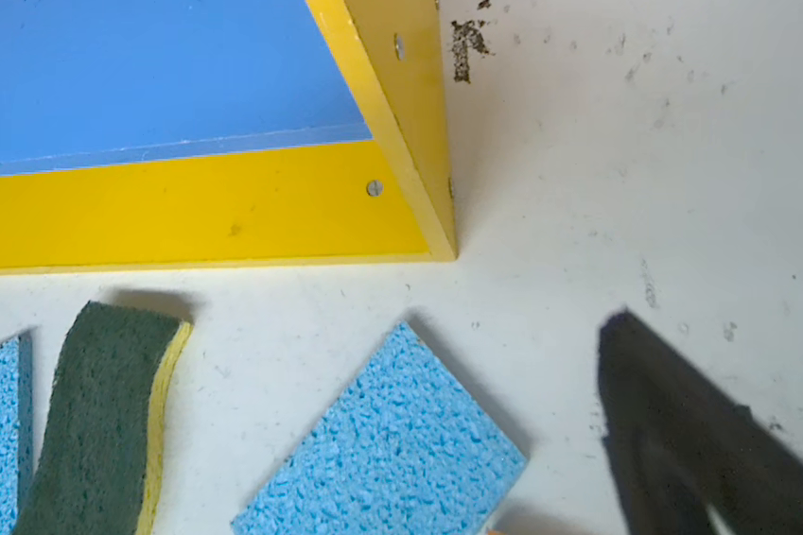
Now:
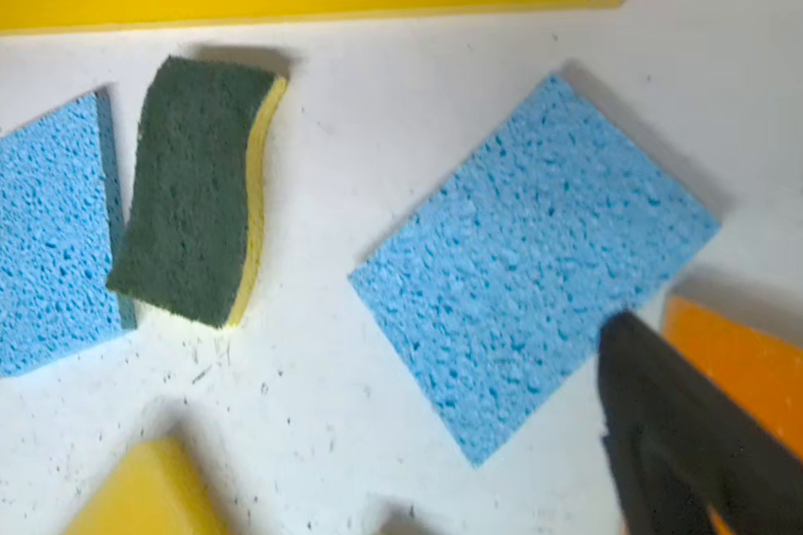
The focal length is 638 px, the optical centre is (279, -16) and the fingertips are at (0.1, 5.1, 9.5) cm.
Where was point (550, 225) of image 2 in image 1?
[397, 464]
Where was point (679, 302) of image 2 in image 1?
out of view
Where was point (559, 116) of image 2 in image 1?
[405, 361]
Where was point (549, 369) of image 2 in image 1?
out of view
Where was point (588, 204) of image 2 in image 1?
[426, 443]
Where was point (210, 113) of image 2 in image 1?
[120, 359]
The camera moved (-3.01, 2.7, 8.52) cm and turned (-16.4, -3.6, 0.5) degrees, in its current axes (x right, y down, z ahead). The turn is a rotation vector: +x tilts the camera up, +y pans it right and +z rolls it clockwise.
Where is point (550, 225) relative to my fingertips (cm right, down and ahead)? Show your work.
Same point in image 1: (397, 464)
Lens distortion: small
With the camera's turn undone = (397, 464) rotated by (16.4, 3.6, -0.5) degrees = (421, 226)
Disparity in x = 421 − 550 = -129 px
Pixels from centre = 421 − 279 = 142 px
Depth = (focal length × move right − pixels from centre × move ahead) / disparity = (638 × (-3.01) − 142 × 8.52) / (-129) = (-1920.38 − 1209.84) / (-129) = -3130.22 / (-129) = 24.3 cm
Right of the camera ≈ 10.3 cm
Down from the camera ≈ 8.6 cm
From the fingertips = (right, down, depth) − fingertips = (10.3, 8.6, 24.3) − (0.1, 5.1, 9.5) = (10.2, 3.5, 14.8) cm
Would the fingertips close on that exact spot? no
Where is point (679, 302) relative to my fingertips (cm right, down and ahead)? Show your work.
Same point in image 1: out of view, so can't triangulate
Depth ≈ 21.9 cm
Right of the camera ≈ 13.8 cm
Down from the camera ≈ 10.2 cm
From the fingertips = (right, down, depth) − fingertips = (13.8, 10.2, 21.9) − (0.1, 5.1, 9.5) = (13.7, 5.1, 12.4) cm
Would the fingertips close on that exact spot? no
